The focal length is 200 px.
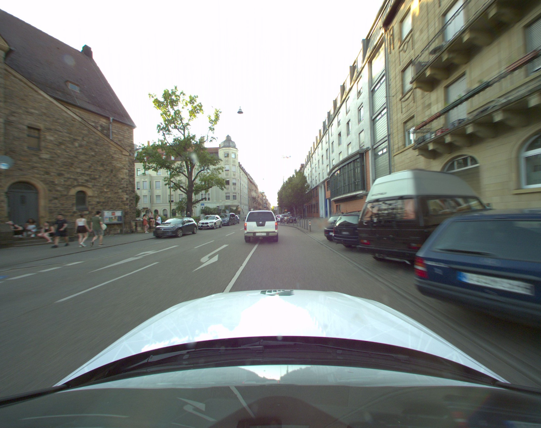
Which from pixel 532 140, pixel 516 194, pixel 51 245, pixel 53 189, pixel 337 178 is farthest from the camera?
pixel 337 178

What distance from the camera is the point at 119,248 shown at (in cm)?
1019

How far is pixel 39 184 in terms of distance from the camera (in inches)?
498

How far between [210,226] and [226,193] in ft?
100

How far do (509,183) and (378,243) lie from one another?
661 centimetres

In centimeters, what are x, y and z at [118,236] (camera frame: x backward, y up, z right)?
(-1590, -180, -1220)

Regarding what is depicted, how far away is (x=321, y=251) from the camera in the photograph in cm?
826

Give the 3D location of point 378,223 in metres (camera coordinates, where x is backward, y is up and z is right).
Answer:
(-5.24, -0.27, 2.70)

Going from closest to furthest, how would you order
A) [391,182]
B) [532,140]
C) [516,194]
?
[391,182], [516,194], [532,140]

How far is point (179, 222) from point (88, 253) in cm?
762

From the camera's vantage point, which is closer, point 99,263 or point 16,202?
point 99,263

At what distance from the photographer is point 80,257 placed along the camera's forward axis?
7.98 meters

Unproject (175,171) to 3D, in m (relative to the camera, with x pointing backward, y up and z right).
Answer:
(-35.57, 7.08, -17.36)

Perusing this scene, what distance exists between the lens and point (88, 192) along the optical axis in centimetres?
1482

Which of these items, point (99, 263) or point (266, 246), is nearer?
point (99, 263)

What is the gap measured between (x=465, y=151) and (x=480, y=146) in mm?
653

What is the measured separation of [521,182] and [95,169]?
23874mm

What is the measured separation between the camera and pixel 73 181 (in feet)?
46.1

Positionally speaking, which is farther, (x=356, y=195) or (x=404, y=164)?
(x=356, y=195)

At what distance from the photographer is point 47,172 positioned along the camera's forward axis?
12985 millimetres

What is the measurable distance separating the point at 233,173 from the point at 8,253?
44.5 m

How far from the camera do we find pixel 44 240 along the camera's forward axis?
11.4 meters

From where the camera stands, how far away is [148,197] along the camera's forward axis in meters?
51.7
